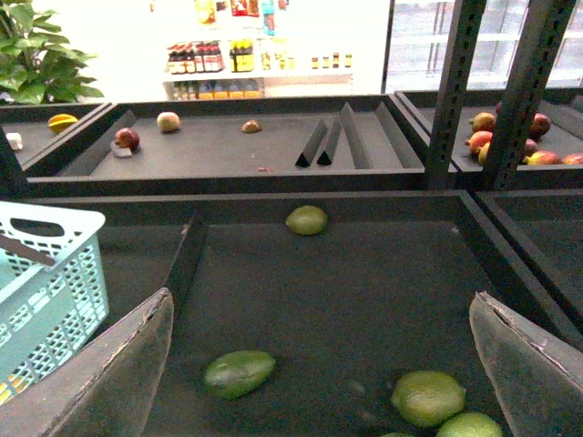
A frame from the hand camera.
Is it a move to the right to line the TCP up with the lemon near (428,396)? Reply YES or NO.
YES

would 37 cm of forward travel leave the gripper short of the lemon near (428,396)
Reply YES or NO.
NO

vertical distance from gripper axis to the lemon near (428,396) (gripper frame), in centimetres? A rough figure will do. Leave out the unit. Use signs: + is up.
-33

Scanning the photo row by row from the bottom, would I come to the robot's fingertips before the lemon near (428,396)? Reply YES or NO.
NO

